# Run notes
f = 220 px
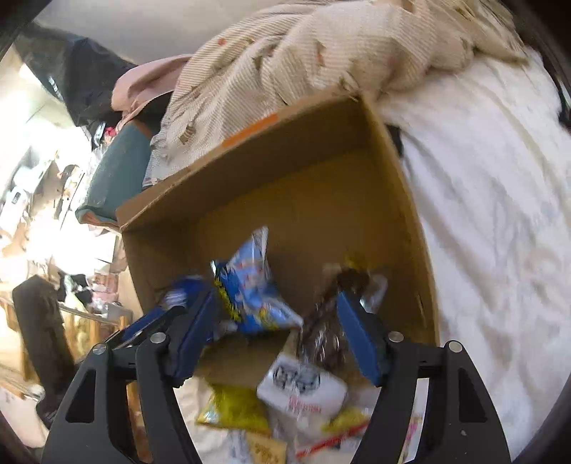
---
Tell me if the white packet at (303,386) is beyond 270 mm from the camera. no
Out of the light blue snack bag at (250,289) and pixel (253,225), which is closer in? the light blue snack bag at (250,289)
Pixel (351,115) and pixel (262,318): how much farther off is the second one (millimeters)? around 72 mm
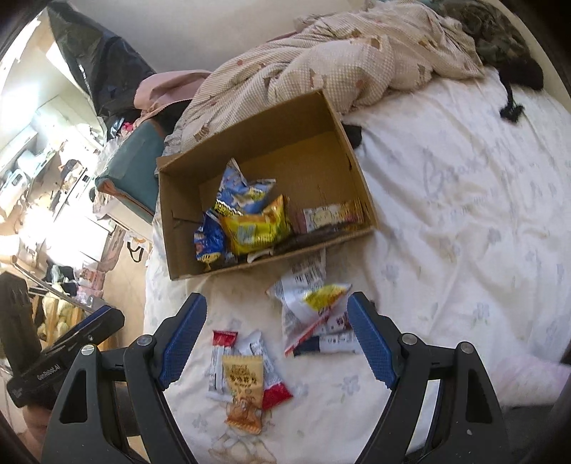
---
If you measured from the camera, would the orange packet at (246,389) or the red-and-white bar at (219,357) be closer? the orange packet
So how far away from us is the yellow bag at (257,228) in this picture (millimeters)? around 258 mm
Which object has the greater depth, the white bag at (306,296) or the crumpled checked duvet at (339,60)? the crumpled checked duvet
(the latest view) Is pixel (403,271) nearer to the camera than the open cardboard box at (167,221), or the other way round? pixel (403,271)
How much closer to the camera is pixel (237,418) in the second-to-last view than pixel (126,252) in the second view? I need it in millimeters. 1570 mm
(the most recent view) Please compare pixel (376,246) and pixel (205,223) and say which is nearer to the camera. pixel (376,246)
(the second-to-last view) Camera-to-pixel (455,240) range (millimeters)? around 167 mm
